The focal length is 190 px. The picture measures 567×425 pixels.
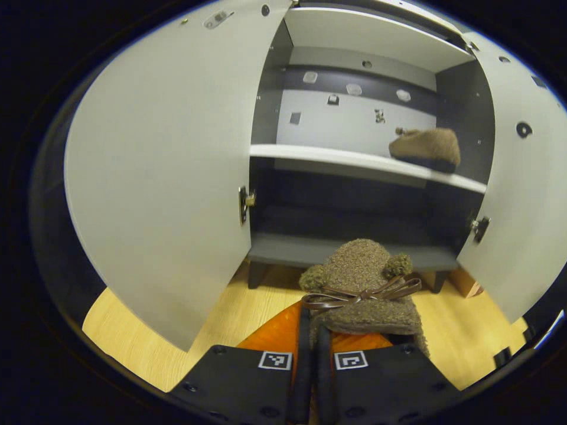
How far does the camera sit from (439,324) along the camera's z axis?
0.799 feet

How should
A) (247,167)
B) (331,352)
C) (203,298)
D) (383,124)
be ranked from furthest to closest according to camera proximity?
1. (383,124)
2. (247,167)
3. (203,298)
4. (331,352)

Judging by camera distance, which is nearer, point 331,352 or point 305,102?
point 331,352

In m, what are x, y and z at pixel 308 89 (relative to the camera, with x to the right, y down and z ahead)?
(0.057, -0.430, 0.464)

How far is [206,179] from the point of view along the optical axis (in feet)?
0.628

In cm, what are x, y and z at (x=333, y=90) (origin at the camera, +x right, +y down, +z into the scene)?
(13.4, -42.9, 45.2)

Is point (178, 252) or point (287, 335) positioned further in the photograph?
point (178, 252)

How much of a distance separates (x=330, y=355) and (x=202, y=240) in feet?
0.614

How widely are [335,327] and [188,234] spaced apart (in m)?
0.163

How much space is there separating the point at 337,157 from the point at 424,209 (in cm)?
45.9

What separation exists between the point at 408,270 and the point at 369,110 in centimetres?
57.0

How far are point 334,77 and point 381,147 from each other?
11.88 inches

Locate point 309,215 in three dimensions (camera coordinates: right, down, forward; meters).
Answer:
(0.074, 0.011, 0.533)

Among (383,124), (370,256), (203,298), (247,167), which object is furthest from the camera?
(383,124)

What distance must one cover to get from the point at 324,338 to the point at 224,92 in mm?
251

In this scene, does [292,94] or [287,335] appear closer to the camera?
[287,335]

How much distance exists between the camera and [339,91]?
1.475 feet

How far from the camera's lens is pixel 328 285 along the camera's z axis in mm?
115

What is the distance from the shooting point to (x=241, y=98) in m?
0.203

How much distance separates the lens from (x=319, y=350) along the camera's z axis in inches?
2.42

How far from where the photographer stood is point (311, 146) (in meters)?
0.553

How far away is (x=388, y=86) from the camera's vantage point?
403 millimetres

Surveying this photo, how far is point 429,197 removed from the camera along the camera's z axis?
474 millimetres
